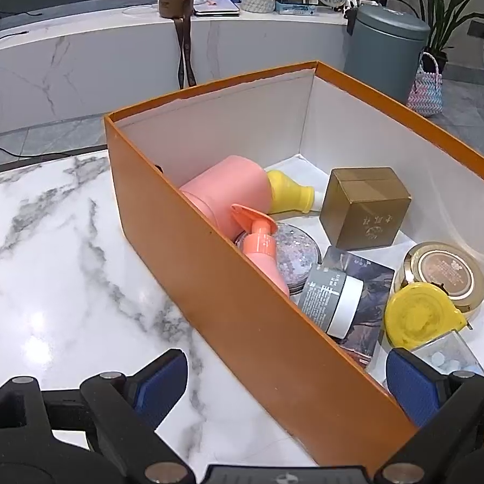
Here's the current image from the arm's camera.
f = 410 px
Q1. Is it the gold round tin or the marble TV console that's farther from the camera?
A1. marble TV console

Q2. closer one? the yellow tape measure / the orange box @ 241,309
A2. orange box

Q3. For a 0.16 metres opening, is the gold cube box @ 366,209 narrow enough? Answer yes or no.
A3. yes

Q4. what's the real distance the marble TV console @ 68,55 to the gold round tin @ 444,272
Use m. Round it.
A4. 1.19

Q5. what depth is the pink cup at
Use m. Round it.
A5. 0.29

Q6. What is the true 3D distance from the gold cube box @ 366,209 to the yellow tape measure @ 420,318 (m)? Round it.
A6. 0.10

